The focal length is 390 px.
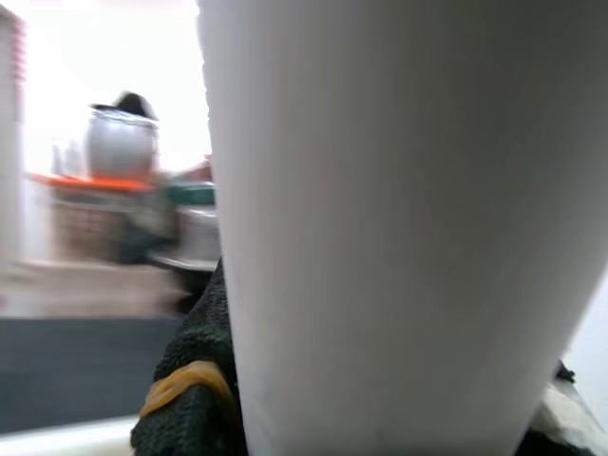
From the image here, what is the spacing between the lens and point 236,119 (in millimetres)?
55

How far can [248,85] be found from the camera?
0.170 ft

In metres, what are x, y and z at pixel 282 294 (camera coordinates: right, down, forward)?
(-0.003, 0.011, 0.059)

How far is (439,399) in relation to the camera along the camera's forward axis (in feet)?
0.198

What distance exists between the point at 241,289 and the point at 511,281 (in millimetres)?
41

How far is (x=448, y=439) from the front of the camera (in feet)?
0.210

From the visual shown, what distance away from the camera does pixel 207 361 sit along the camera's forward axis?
69 mm

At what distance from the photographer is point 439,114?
4.4 cm

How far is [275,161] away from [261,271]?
0.058 feet

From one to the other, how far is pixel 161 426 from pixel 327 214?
1.75 inches

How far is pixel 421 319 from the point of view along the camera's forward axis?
0.055 meters

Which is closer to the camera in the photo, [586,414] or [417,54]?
[417,54]

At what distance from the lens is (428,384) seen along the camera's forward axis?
5.9 cm

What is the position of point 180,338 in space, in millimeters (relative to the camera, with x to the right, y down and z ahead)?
(-23, 21, 70)

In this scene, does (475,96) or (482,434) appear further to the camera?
(482,434)

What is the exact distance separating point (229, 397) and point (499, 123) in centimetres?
6.1

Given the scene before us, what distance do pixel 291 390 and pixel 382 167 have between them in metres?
0.040

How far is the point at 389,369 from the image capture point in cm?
5.8

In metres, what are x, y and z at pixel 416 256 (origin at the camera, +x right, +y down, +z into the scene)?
(0.015, 0.005, 0.051)

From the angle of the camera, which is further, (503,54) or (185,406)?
(185,406)

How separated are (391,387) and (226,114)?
4.8 centimetres
